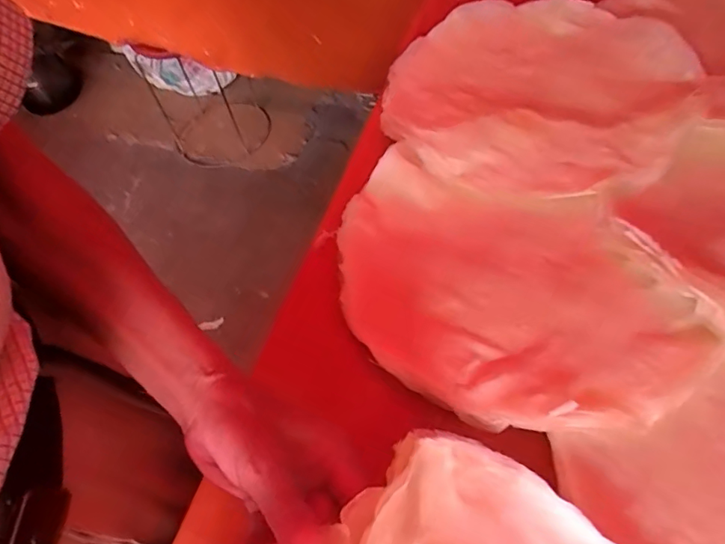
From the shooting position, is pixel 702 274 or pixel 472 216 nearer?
pixel 702 274

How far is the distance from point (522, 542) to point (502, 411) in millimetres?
91

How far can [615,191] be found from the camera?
0.500m

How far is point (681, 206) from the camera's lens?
1.578 feet

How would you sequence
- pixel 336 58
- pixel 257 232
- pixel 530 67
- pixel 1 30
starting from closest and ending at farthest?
pixel 1 30, pixel 530 67, pixel 336 58, pixel 257 232

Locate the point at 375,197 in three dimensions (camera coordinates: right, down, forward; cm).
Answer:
(1.4, -8.1, 54.5)

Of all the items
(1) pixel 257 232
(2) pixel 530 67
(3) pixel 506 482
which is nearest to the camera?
(3) pixel 506 482

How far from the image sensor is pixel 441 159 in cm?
53.4

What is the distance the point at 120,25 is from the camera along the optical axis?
130.4 centimetres

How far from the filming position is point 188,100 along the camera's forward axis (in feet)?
5.777

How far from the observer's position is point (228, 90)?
5.652ft

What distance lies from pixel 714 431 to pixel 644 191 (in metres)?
0.236

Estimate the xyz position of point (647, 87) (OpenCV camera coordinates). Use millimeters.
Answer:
(323, -208, 564)

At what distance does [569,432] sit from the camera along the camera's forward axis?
1.216ft

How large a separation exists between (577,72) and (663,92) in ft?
0.340

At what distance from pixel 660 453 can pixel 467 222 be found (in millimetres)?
265

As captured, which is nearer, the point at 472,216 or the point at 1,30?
the point at 1,30

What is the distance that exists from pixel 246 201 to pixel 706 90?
1287 millimetres

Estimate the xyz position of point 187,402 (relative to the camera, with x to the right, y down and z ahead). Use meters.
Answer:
(-0.109, 0.081, 0.307)

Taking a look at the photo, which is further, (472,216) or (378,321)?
(472,216)

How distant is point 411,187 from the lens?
0.541 meters

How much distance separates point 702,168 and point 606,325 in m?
0.220

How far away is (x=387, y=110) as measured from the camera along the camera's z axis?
0.615m
